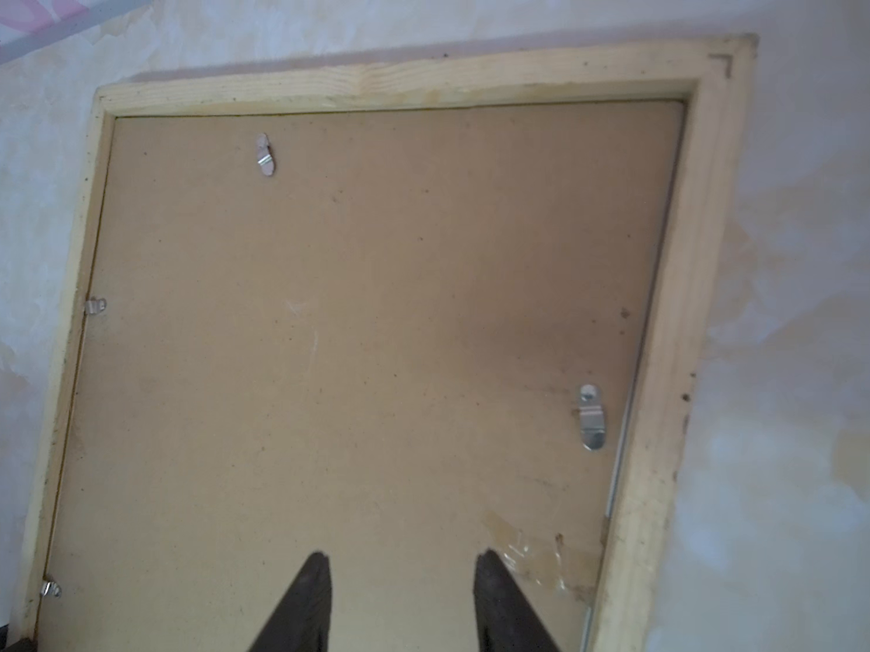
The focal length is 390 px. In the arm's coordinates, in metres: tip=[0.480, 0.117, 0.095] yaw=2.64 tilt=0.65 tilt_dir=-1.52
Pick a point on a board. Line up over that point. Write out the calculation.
Board: at (357, 333)
Where the gripper would land: (465, 489)
Offset right in the image ≈ -0.052 m
Offset up in the image ≈ 0.066 m
Image right, in the arm's axes = (cos(yaw), sin(yaw)) = (cos(2.64), sin(2.64)) = (-0.877, 0.481)
Image up, in the arm's axes = (-sin(yaw), cos(yaw)) = (-0.481, -0.877)
Move = offset right * image right + offset up * image up = -0.052 * (-0.877, 0.481) + 0.066 * (-0.481, -0.877) = (0.014, -0.083) m
Goal = tip + move = (0.480, 0.117) + (0.014, -0.083) = (0.494, 0.034) m
Length of the move = sqrt(0.014^2 + (-0.083)^2) = 0.084 m
Already lined up (within 0.02 m)? 0.084 >= 0.02, so no
